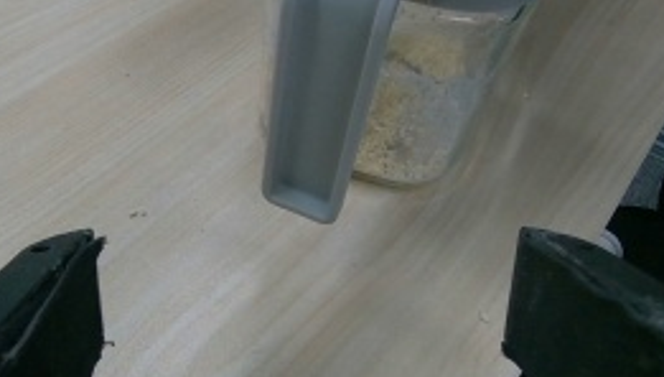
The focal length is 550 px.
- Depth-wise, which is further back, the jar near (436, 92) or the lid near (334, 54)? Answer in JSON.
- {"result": "jar"}
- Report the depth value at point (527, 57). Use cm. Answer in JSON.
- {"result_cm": 25.3}
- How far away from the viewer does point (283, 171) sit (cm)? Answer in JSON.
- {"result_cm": 14.5}
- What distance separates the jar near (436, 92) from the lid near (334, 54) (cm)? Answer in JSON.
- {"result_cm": 4.7}
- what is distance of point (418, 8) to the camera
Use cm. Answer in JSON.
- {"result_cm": 13.7}
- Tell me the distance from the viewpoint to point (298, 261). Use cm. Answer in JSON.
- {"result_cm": 17.0}
